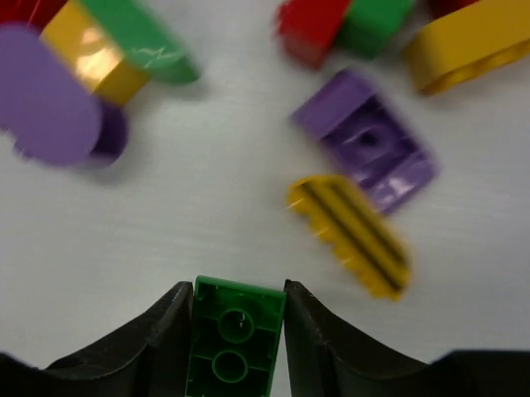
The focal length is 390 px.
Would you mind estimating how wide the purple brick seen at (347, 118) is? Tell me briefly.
The purple brick seen at (347, 118) is roughly 2.9 cm across.
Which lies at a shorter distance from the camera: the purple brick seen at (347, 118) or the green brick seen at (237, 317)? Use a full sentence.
In the depth comparison of the purple brick seen at (347, 118) and the green brick seen at (237, 317), the closer one is the green brick.
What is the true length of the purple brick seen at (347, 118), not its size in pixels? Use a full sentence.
Measured end to end, the purple brick seen at (347, 118) is approximately 5.6 cm.
